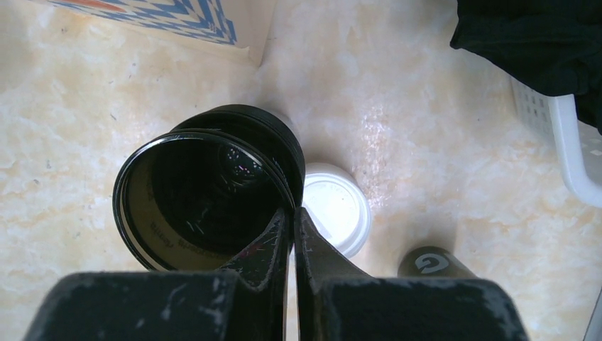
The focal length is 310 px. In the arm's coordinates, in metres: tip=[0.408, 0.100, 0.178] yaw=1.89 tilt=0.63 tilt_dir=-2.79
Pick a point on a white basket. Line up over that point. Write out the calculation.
White basket: at (554, 110)
Spot straight below the gripper: (294, 204)
Gap right in the picture ≈ 0.157 m
Gap up in the picture ≈ 0.049 m
Picture right, in the arm's axes = (cos(yaw), sin(yaw)) = (cos(1.89), sin(1.89)) = (-0.314, 0.949)
Picture up, in the arm's axes = (-sin(yaw), cos(yaw)) = (-0.949, -0.314)
Move = gap right * picture right + gap up * picture up = 0.157 * (-0.314, 0.949) + 0.049 * (-0.949, -0.314) = (-0.096, 0.134) m
Goal = tip + move = (0.408, 0.100) + (-0.096, 0.134) = (0.312, 0.234) m
Length of the move = sqrt((-0.096)^2 + 0.134^2) = 0.165 m
Lined up before moving (within 0.02 m)? 0.165 >= 0.02, so no
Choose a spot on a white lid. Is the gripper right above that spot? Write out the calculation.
White lid: at (335, 202)
Spot straight below the gripper: (294, 204)
Gap right in the picture ≈ 0.032 m
Gap up in the picture ≈ -0.036 m
Picture right, in the arm's axes = (cos(yaw), sin(yaw)) = (cos(1.89), sin(1.89)) = (-0.314, 0.949)
Picture up, in the arm's axes = (-sin(yaw), cos(yaw)) = (-0.949, -0.314)
Move = gap right * picture right + gap up * picture up = 0.032 * (-0.314, 0.949) + (-0.036) * (-0.949, -0.314) = (0.024, 0.042) m
Goal = tip + move = (0.408, 0.100) + (0.024, 0.042) = (0.432, 0.142) m
Length of the move = sqrt(0.024^2 + 0.042^2) = 0.048 m
Lined up (within 0.02 m)? 0.048 >= 0.02, so no
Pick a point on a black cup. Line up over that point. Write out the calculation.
Black cup: at (206, 182)
Spot straight below the gripper: (294, 204)
Gap right in the picture ≈ -0.057 m
Gap up in the picture ≈ 0.002 m
Picture right, in the arm's axes = (cos(yaw), sin(yaw)) = (cos(1.89), sin(1.89)) = (-0.314, 0.949)
Picture up, in the arm's axes = (-sin(yaw), cos(yaw)) = (-0.949, -0.314)
Move = gap right * picture right + gap up * picture up = -0.057 * (-0.314, 0.949) + 0.002 * (-0.949, -0.314) = (0.016, -0.055) m
Goal = tip + move = (0.408, 0.100) + (0.016, -0.055) = (0.424, 0.045) m
Length of the move = sqrt(0.016^2 + (-0.055)^2) = 0.057 m
Lined up before moving (within 0.02 m)? 0.057 >= 0.02, so no
